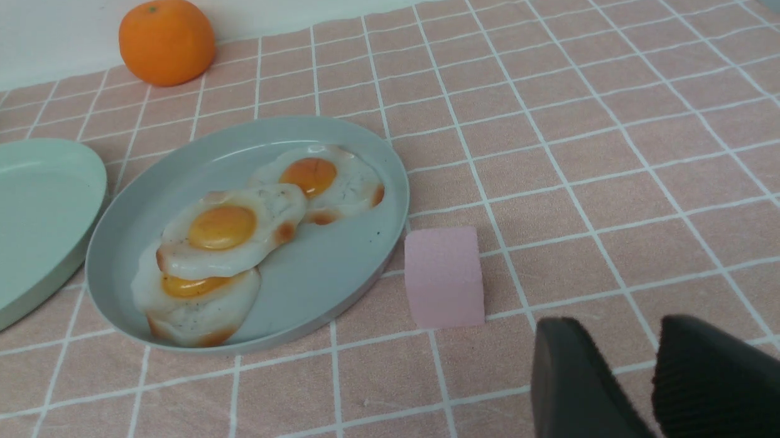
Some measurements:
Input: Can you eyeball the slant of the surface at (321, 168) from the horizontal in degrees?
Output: About 6°
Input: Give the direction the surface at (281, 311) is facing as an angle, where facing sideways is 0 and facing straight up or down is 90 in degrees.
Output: About 89°
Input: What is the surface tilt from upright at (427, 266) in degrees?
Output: About 77°
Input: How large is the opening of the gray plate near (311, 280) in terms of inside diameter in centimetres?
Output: About 17 cm
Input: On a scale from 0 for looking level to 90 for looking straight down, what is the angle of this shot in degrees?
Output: About 44°
